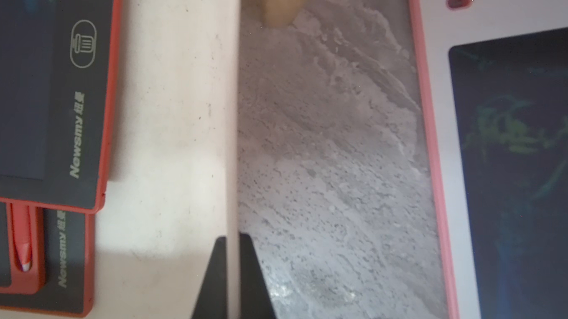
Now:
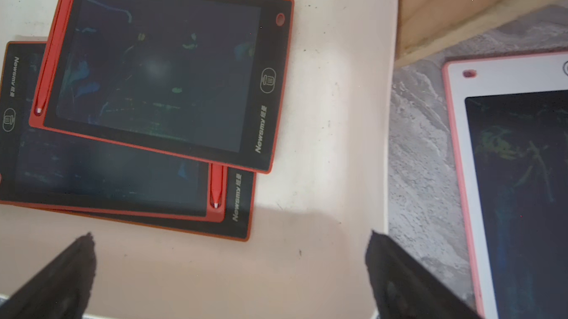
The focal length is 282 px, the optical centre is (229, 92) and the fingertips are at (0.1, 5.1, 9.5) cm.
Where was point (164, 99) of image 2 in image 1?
out of view
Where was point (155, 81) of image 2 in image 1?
out of view
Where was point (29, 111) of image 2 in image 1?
out of view
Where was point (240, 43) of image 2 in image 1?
out of view
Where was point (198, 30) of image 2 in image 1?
out of view
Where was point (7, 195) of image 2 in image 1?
out of view
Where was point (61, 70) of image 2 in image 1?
out of view
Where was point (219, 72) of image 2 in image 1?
[0, 37]
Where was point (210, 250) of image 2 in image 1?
out of view
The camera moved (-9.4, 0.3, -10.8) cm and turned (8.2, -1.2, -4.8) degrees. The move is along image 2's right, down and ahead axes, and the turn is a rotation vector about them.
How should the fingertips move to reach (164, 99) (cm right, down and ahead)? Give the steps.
Match in image 1: out of view, so can't triangulate
Depth ≈ 24.8 cm
Right of the camera = (x - centre x) × depth / focal length = (164 - 229) × 24.8 / 282 = -5.7 cm
Down from the camera = (y - centre y) × depth / focal length = (99 - 92) × 24.8 / 282 = 0.6 cm
From the fingertips = (right, down, depth) - fingertips = (-5.7, 0.6, 24.8) - (0.1, 5.1, 9.5) = (-5.8, -4.5, 15.3) cm
If I closed now, would that point be between the fingertips? no
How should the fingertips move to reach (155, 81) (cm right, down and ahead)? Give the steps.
Match in image 1: out of view, so can't triangulate
Depth ≈ 25.1 cm
Right of the camera = (x - centre x) × depth / focal length = (155 - 229) × 25.1 / 282 = -6.6 cm
Down from the camera = (y - centre y) × depth / focal length = (81 - 92) × 25.1 / 282 = -1.0 cm
From the fingertips = (right, down, depth) - fingertips = (-6.6, -1.0, 25.1) - (0.1, 5.1, 9.5) = (-6.7, -6.1, 15.6) cm
If I closed now, would that point be between the fingertips? no
